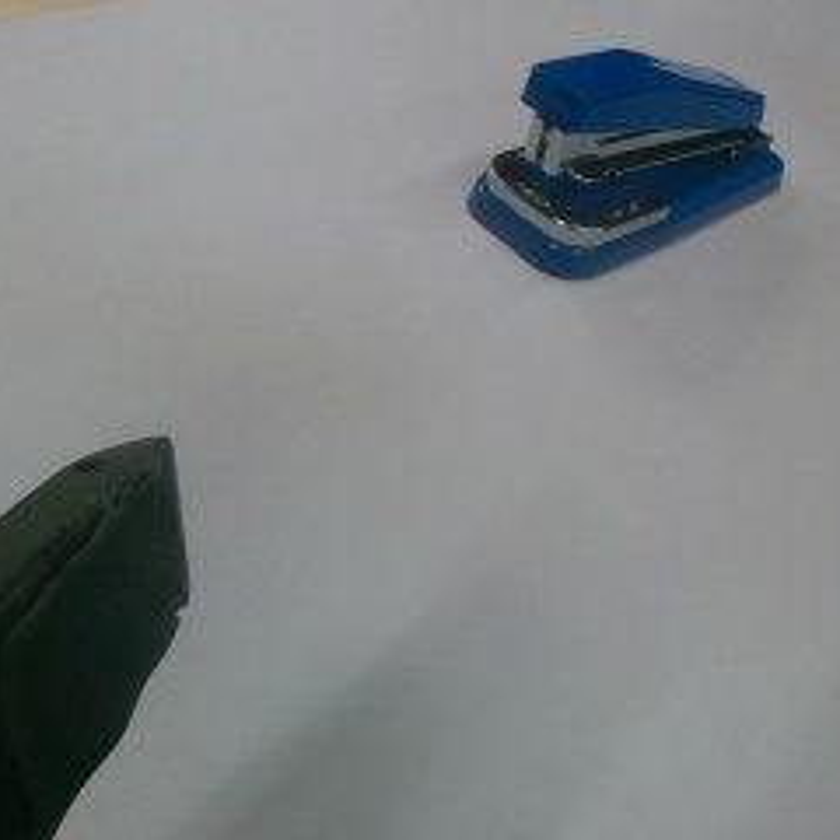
depth from camera for the stapler at (642, 162)

approximately 255 millimeters

For the stapler at (642, 162), is its width over 50 millimeters? (yes/no)

yes

Longest side of the stapler at (642, 162) — how long?

approximately 110 millimeters

